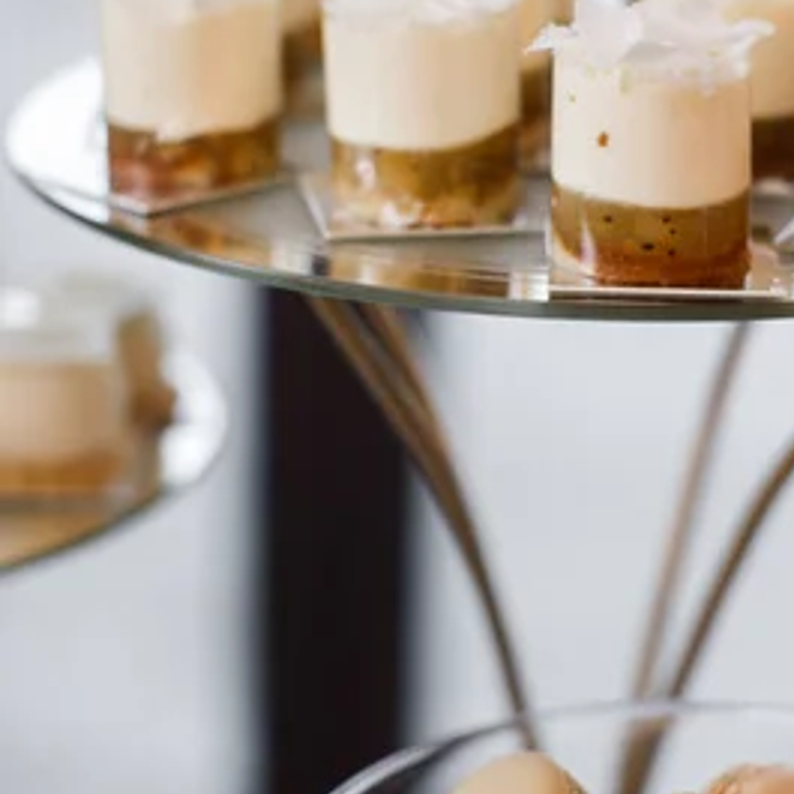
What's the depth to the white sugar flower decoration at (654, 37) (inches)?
The depth is 32.0 in.
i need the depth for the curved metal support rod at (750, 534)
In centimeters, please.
93.9 cm from the camera.
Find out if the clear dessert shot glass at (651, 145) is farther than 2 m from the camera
Nope.
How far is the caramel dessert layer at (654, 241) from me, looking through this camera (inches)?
I'd estimate 32.0 in.
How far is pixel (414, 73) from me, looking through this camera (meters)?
About 0.855 m from the camera.
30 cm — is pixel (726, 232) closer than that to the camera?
Nope.
